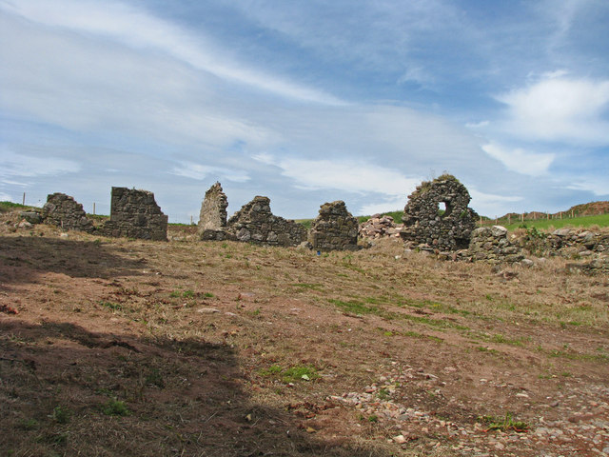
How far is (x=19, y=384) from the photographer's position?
407cm

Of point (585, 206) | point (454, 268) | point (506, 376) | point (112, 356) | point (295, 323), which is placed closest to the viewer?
point (112, 356)

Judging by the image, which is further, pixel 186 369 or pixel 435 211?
pixel 435 211

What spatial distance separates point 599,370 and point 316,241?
1448 cm

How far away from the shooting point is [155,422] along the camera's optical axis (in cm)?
401

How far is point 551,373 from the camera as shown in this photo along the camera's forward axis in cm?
680

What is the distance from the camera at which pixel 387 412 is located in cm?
502

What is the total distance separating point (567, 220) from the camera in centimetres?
2972

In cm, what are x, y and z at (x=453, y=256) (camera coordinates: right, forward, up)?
(692, 2114, -130)

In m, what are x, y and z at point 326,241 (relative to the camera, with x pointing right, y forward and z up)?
(1.04, 21.19, -0.60)

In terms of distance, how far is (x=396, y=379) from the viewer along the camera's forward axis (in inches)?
234

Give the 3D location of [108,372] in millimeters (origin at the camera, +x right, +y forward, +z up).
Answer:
(-2056, 4762, -1508)

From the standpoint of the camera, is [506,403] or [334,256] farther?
[334,256]

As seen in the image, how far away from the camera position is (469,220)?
22.9 metres

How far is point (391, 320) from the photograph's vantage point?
9375mm

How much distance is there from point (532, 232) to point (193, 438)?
20802 millimetres

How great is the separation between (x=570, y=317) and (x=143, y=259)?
37.4ft

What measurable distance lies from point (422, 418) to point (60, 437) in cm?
350

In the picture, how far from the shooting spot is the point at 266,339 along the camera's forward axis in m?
6.89

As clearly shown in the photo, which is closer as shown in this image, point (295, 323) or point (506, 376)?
point (506, 376)

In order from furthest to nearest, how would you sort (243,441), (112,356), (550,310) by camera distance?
1. (550,310)
2. (112,356)
3. (243,441)

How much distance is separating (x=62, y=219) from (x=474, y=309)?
651 inches

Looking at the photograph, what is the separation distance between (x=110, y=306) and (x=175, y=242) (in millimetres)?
11719
